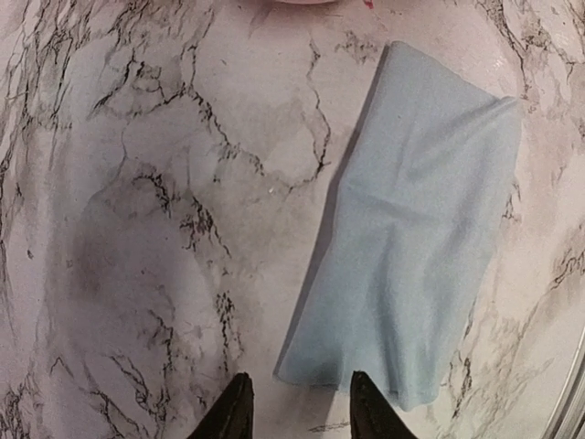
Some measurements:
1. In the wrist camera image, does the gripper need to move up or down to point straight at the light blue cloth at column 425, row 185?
up
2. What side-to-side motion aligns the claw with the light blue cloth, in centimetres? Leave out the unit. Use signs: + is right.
+4.5
